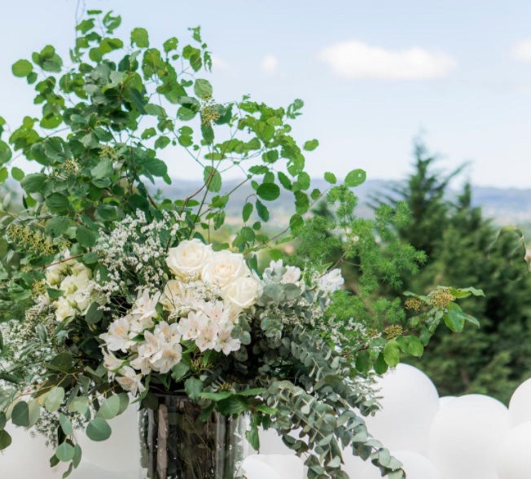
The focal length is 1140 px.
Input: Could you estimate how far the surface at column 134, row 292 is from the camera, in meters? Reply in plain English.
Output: The distance between the lens and the surface at column 134, row 292 is 1.99m.
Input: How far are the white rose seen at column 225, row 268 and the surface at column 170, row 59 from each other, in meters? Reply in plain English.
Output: A string stretched from the white rose seen at column 225, row 268 to the surface at column 170, row 59 would measure 0.45m.
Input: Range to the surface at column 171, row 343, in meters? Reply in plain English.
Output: The surface at column 171, row 343 is at a depth of 1.89m.
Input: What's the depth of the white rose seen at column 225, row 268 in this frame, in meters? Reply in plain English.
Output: Along the camera's viewing axis, the white rose seen at column 225, row 268 is 1.95m out.
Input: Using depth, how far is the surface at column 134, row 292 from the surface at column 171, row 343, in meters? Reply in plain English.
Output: The 3D distance between the surface at column 134, row 292 and the surface at column 171, row 343 comes to 0.14m.
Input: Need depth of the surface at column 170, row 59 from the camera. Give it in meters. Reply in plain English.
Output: The depth of the surface at column 170, row 59 is 2.15m.
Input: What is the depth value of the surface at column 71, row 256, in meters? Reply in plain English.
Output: From the viewpoint of this photo, the surface at column 71, row 256 is 2.06m away.
